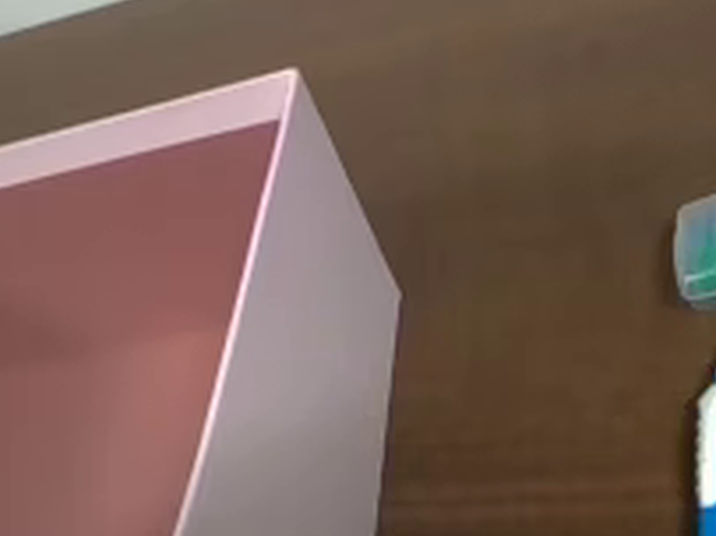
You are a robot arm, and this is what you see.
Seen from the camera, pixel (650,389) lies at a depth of 32 cm.
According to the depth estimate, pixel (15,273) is 40 cm from the camera.
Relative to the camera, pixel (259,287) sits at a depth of 27 cm.
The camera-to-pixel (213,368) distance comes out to 39 cm.
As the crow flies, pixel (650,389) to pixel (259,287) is 12 cm.
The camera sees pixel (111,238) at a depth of 39 cm.
